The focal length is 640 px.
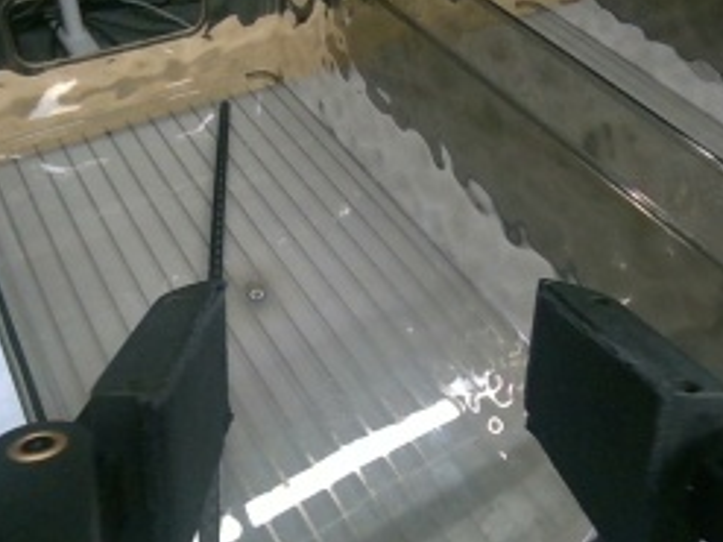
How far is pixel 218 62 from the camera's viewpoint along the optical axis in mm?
295

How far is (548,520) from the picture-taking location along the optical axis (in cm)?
19.0

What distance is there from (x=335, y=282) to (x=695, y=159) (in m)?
0.122

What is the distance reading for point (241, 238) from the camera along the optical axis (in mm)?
246

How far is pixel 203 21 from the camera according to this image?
0.922ft

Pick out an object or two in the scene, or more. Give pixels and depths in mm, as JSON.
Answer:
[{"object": "black chopstick", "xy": [218, 215], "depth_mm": 250}]

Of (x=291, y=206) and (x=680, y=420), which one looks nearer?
(x=680, y=420)

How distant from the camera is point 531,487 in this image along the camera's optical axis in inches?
7.71

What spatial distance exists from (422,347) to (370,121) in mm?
99

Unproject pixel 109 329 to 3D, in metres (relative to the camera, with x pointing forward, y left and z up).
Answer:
(0.213, 0.087, -0.020)

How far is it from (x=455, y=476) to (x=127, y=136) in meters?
0.199

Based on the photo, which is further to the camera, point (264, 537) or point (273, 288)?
point (273, 288)

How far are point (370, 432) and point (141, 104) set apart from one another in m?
0.183

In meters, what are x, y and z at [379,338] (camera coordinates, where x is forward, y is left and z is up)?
(0.224, -0.006, -0.024)

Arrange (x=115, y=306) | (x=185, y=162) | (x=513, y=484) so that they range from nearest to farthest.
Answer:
(x=513, y=484), (x=115, y=306), (x=185, y=162)

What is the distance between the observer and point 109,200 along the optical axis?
9.90 inches

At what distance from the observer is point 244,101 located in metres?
0.303

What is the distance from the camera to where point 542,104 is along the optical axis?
0.760ft
